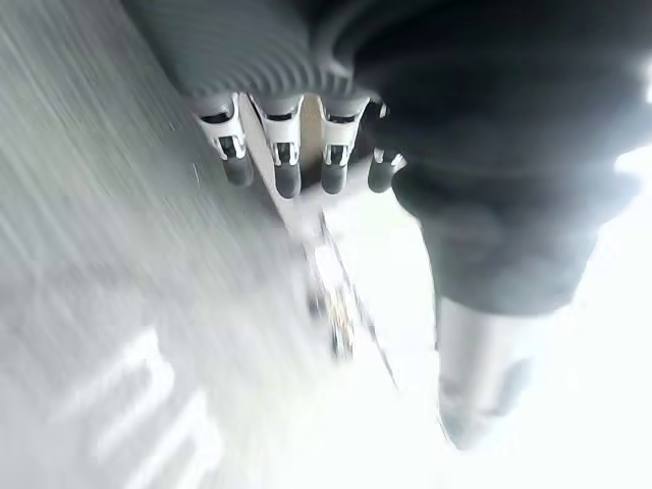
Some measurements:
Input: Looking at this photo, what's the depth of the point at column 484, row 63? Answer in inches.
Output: The camera is 1.8 inches from the point at column 484, row 63.
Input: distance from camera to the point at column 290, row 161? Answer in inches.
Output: About 7.8 inches.
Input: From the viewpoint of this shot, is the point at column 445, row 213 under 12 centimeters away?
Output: Yes.
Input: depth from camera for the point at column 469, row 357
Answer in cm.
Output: Maybe 10.4 centimeters.
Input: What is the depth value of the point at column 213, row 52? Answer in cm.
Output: It's about 7.5 centimeters away.
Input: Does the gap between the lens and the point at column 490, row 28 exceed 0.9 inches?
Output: Yes.
